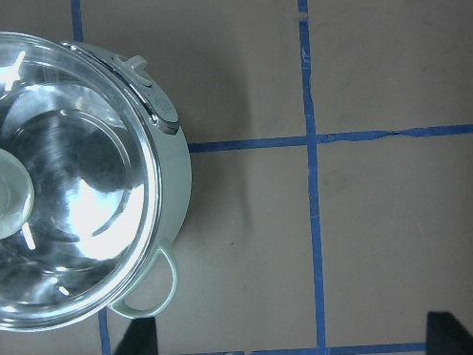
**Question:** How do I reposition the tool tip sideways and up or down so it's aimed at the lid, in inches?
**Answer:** left 7.4, up 0.2

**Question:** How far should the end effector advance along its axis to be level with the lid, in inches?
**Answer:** 10.5

